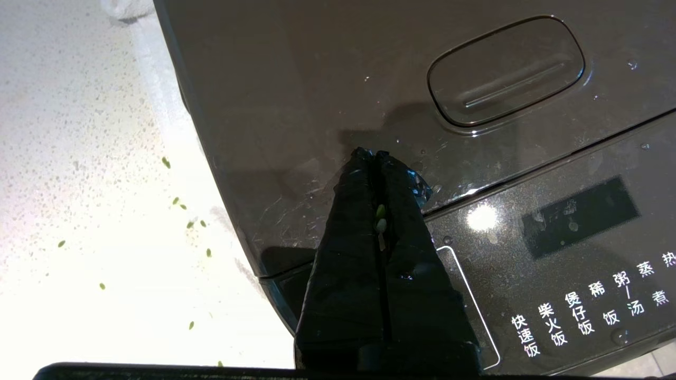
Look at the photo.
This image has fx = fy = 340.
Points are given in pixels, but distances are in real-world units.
Any idea how far the spot at pixel [159, 312] is from the spot at pixel [221, 254]? Roughly is fine.

8 cm

how far away is the spot at pixel [159, 312] from the camera in this shot
Roughly is fine.

32 cm

How far away from the viewer does the spot at pixel [221, 254] sit? Roughly is fine.

33 cm

quick check: the spot at pixel [476, 219] or the spot at pixel [214, 271] closer to cam?

the spot at pixel [476, 219]

What depth does the camera see the spot at pixel [470, 49] at? Roughly is fine.

18 cm

Who is nearer to the camera, the spot at pixel [155, 231] or the spot at pixel [565, 75]?

the spot at pixel [565, 75]

If I drew a straight line from the spot at pixel [565, 75] to the spot at pixel [470, 49], how long would it be? Roughly is fine.

5 cm

